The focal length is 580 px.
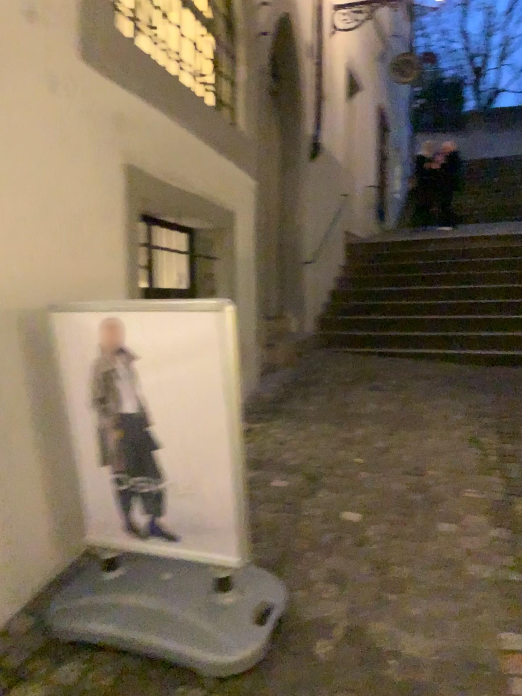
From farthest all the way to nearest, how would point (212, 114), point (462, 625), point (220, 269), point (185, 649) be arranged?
point (220, 269) > point (212, 114) > point (462, 625) > point (185, 649)

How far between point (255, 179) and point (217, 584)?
11.8 feet

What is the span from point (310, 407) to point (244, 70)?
8.85ft

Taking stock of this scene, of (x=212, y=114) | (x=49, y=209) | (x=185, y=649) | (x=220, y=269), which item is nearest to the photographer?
(x=185, y=649)

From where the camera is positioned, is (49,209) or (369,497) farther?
(369,497)

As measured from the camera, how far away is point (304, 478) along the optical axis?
3164 mm

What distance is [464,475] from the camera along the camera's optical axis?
3139 mm

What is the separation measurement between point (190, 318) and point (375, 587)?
1.24 metres

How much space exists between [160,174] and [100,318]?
1.46 m

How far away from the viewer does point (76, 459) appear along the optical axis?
7.70 feet

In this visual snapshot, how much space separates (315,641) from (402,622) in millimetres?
312

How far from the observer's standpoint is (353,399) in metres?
4.56

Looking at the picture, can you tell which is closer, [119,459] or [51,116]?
[119,459]

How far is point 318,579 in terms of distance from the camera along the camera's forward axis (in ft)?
7.32

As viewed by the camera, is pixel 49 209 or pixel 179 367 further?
pixel 49 209

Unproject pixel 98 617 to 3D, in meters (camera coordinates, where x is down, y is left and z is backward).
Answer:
(0.91, 0.53, -1.91)

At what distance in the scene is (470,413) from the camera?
4148 mm

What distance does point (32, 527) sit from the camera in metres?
2.13

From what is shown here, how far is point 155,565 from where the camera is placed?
6.73 ft

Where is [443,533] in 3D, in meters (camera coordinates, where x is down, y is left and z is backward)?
(0.84, -0.80, -2.55)

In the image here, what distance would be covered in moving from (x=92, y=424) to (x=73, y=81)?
1.37 metres

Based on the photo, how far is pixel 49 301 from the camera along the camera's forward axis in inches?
87.3

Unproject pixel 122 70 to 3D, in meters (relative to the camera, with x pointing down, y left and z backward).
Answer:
(-1.25, 0.64, -2.70)
